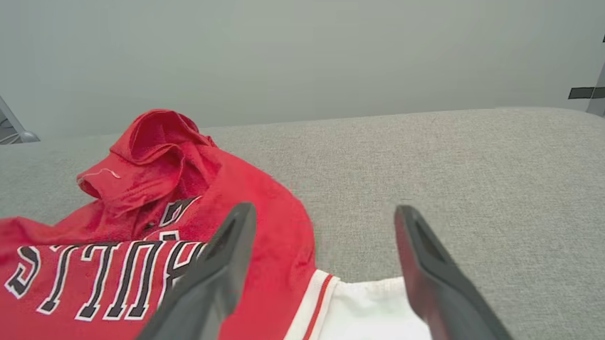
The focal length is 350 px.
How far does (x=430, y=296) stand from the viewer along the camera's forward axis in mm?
78

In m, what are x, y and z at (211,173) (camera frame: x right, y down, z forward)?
(-0.081, 0.003, 0.315)

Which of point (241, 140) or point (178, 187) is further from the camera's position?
point (241, 140)

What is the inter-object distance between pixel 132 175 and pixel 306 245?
0.156m

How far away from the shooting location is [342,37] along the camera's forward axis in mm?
566

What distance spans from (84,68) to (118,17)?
5.91 inches

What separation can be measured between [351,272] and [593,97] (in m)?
0.576

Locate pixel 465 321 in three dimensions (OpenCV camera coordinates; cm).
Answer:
(3.4, 3.1, 6.9)

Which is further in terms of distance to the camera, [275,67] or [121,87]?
[121,87]

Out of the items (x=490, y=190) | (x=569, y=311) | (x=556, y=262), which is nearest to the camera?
(x=569, y=311)

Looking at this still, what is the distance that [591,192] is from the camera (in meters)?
0.281

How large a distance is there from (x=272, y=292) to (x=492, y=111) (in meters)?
0.350

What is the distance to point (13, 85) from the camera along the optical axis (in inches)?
29.76

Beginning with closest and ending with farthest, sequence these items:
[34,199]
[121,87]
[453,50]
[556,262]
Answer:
[556,262] < [34,199] < [453,50] < [121,87]

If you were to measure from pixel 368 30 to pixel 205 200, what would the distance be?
407mm

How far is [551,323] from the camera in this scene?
0.197 metres

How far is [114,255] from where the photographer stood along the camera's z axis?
26.1 centimetres

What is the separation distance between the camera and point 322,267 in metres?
0.248

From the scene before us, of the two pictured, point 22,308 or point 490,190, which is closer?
point 22,308

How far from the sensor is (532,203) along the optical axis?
0.275 m

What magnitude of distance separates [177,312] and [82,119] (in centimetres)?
86.0

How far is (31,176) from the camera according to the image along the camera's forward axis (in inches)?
16.16

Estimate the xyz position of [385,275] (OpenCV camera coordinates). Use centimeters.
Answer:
(5.7, 7.3, 23.6)
